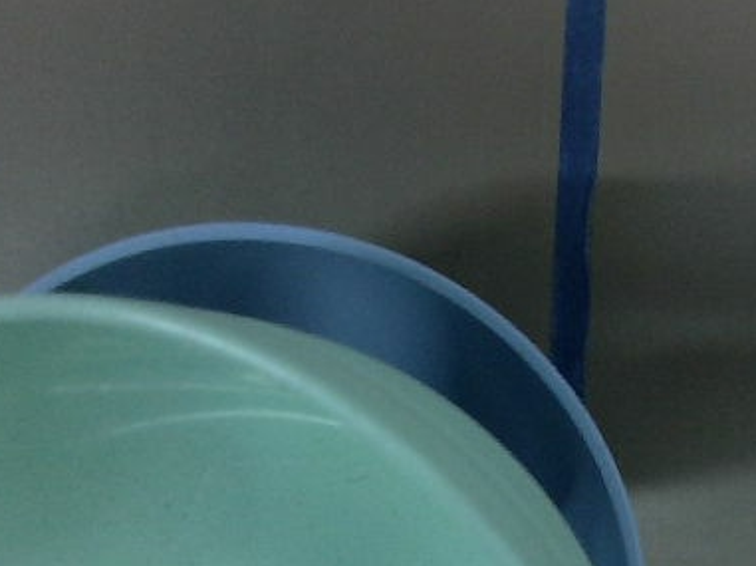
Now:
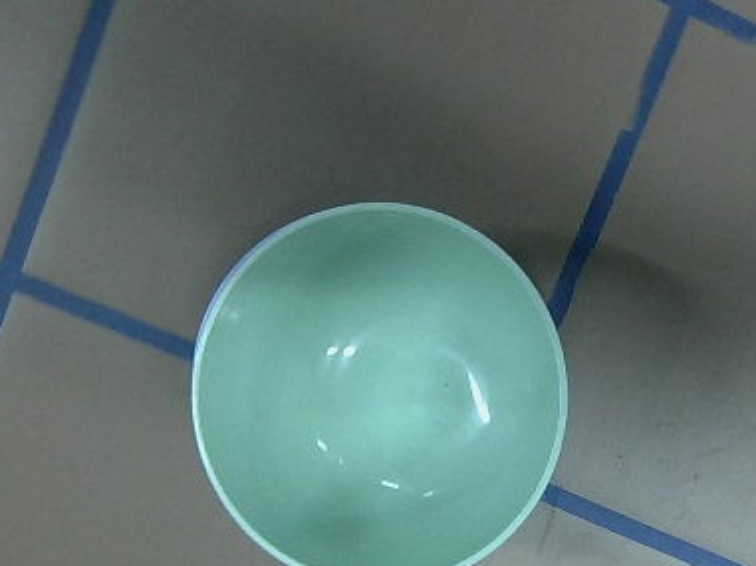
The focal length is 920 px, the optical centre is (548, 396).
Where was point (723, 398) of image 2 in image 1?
out of view
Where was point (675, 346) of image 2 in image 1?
out of view
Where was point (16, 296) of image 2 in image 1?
out of view
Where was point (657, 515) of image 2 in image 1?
out of view
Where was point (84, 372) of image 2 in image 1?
out of view
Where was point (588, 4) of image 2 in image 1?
out of view
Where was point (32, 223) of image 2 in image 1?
out of view
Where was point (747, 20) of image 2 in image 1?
out of view
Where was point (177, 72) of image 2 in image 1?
out of view
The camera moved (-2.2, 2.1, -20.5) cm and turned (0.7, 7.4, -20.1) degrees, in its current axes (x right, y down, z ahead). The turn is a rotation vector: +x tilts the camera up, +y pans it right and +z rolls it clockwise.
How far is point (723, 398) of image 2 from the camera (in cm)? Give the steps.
In image 1: out of view, so can't triangulate
Depth by eye ≈ 45.7 cm
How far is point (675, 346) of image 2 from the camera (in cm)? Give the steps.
In image 1: out of view, so can't triangulate
Depth by eye ≈ 45.2 cm
